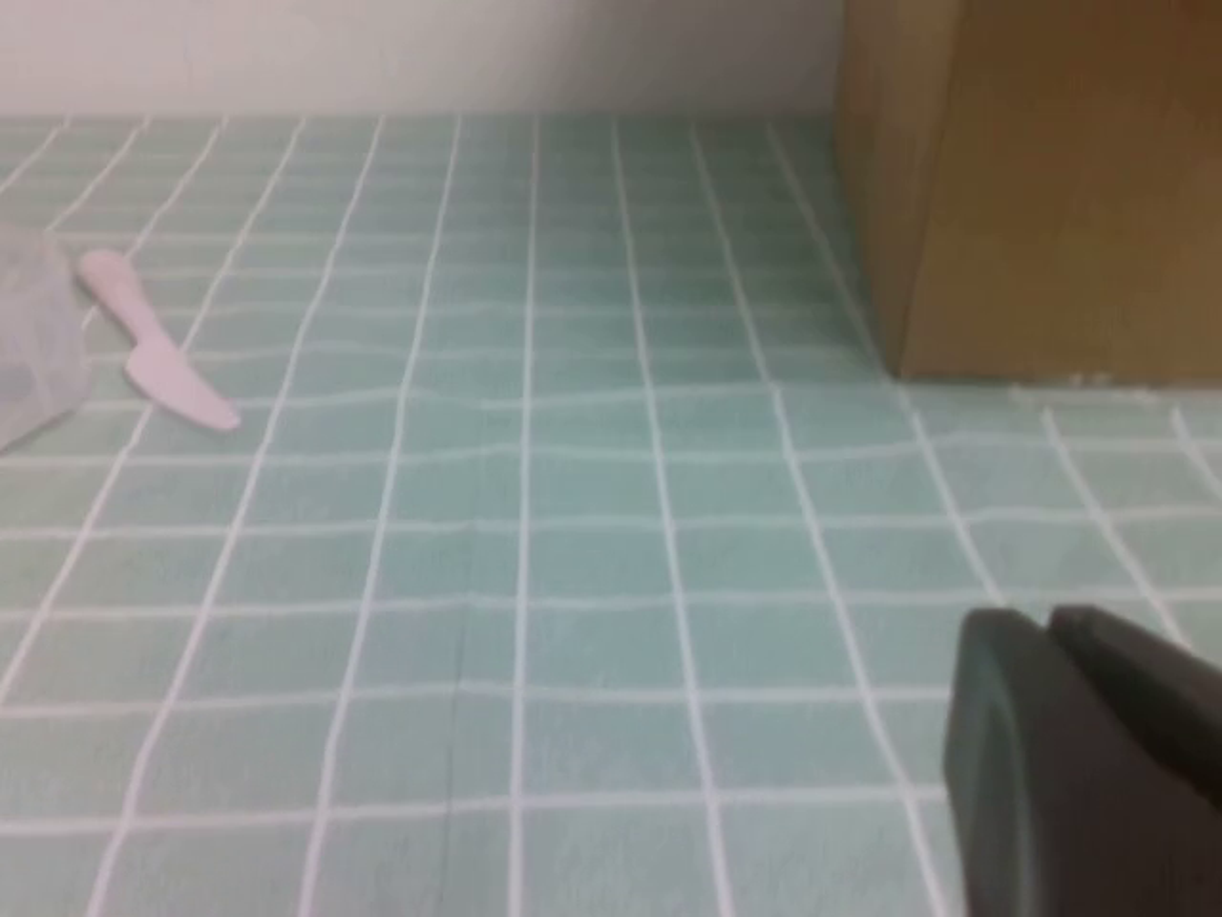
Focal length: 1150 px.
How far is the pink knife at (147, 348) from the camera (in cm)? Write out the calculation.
Real size ≈ 2.3 cm
Edges: (124, 365), (168, 334)
Apparent size = √((168 − 124)² + (365 − 334)²) = 54 px
Depth = focal length × real size / apparent size = 1150 × 2.3 / 54 = 49.0 cm
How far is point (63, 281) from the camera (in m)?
0.411
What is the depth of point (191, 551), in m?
0.369
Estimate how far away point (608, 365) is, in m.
0.465
